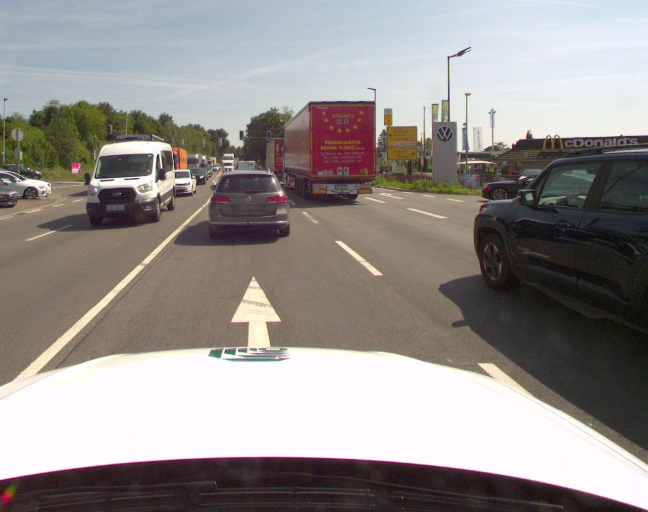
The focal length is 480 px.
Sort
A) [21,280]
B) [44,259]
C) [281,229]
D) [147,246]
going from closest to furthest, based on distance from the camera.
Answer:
[21,280]
[44,259]
[147,246]
[281,229]

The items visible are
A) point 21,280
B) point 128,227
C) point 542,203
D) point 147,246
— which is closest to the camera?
point 542,203

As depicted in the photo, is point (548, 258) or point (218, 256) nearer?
point (548, 258)

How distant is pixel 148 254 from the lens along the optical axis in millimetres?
8080

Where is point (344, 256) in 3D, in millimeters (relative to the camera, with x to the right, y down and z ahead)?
(278, -30, 8385)

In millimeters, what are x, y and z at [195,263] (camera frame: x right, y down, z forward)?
(-2031, 133, 7398)

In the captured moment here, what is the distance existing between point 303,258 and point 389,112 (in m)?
29.9

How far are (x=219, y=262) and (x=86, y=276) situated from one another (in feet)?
6.49

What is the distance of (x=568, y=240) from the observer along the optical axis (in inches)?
195

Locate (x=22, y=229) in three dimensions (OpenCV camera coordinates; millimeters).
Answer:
(-8451, -633, 12390)

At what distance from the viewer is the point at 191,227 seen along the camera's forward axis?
38.8 ft

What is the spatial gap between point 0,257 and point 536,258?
28.4ft

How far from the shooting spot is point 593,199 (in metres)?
5.02

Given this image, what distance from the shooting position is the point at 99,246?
914cm

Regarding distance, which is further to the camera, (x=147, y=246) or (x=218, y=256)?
(x=147, y=246)

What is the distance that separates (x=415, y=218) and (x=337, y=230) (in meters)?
3.27

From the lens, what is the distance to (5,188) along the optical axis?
18.9 meters

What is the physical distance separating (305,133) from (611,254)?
593 inches

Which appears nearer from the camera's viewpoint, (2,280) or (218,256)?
(2,280)

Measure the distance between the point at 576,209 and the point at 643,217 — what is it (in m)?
0.79

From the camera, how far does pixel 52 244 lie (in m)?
9.81

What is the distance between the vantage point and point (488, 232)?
644 centimetres

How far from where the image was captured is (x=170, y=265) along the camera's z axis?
7293mm
